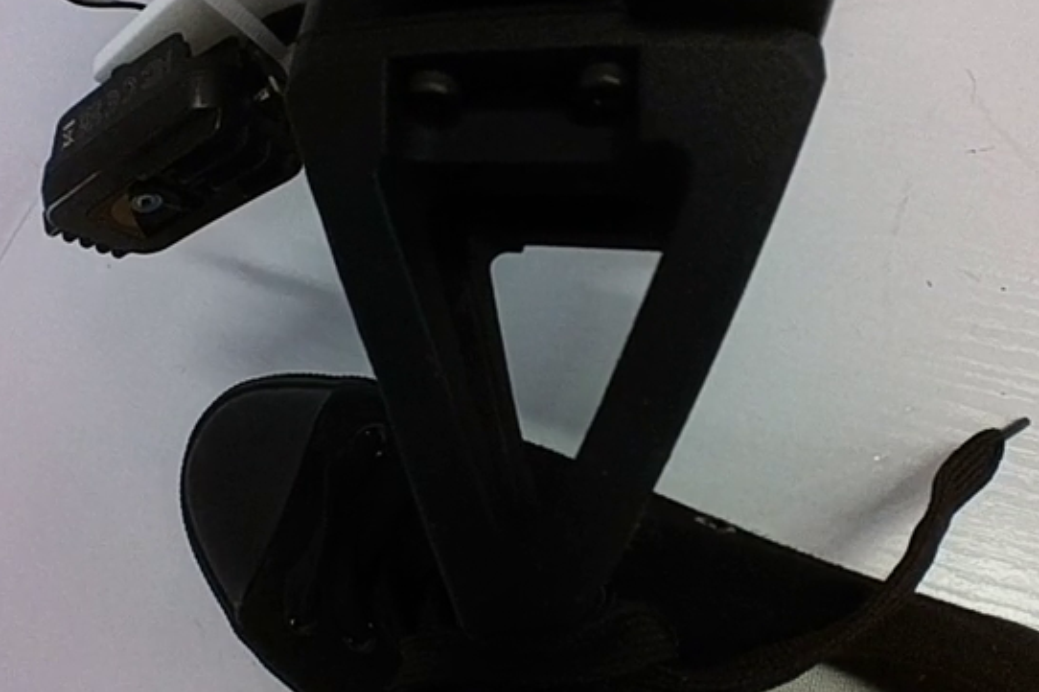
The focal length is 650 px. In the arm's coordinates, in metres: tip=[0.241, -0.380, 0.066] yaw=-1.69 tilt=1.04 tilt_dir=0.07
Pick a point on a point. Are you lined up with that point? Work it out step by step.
Point: at (533, 625)
Where the gripper would land if lowered vertically: (536, 627)
Gap right in the image ≈ 0.005 m
Gap up in the image ≈ 0.000 m
Image right, in the arm's axes = (cos(yaw), sin(yaw)) = (cos(-1.69), sin(-1.69)) = (-0.119, -0.993)
Image up, in the arm's axes = (-sin(yaw), cos(yaw)) = (0.993, -0.119)
Move = gap right * image right + gap up * image up = 0.005 * (-0.119, -0.993) + 0.000 * (0.993, -0.119) = (-0.001, -0.005) m
New position = tip + move = (0.241, -0.380) + (-0.001, -0.005) = (0.240, -0.385) m
Distance to move = sqrt((-0.001)^2 + (-0.005)^2) = 0.005 m
Lined up (within 0.02 m)? 0.005 < 0.02, so yes
